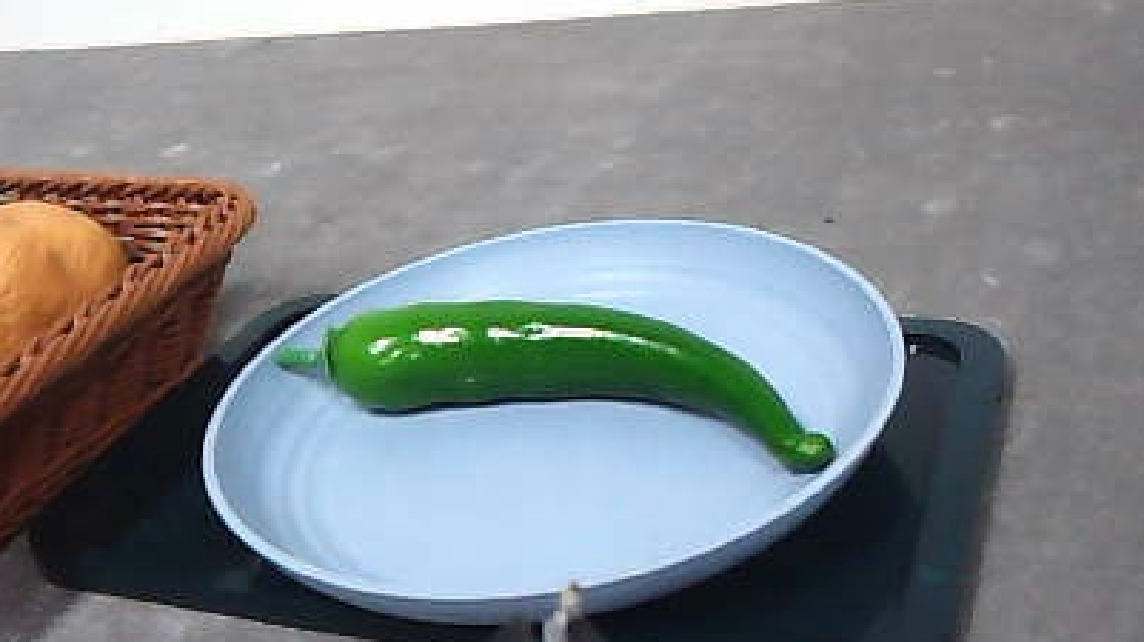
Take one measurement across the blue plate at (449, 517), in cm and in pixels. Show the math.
Physical size ≈ 19.0 cm
Opposite edges: (205, 457), (900, 386)
Size in the image = √((900 − 205)² + (457 − 386)²) = 699 px
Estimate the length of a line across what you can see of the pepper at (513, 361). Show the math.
Physical size ≈ 14.2 cm
Opposite edges: (327, 334), (781, 400)
Size in the image = √((781 − 327)² + (400 − 334)²) = 459 px
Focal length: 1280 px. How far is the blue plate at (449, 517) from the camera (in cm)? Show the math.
Distance from the camera = focal length × physical size / size in the image = 1280 × 19.0 / 699 = 34.8 cm
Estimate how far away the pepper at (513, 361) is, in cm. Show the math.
Distance from the camera = focal length × physical size / size in the image = 1280 × 14.2 / 459 = 39.6 cm
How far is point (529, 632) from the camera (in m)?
0.123
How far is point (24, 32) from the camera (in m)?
0.897
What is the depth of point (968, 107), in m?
0.561
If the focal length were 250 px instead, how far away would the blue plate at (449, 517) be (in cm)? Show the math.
Distance from the camera = focal length × physical size / size in the image = 250 × 19.0 / 699 = 6.8 cm
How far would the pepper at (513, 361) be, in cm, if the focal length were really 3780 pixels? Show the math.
Distance from the camera = focal length × physical size / size in the image = 3780 × 14.2 / 459 = 116.9 cm
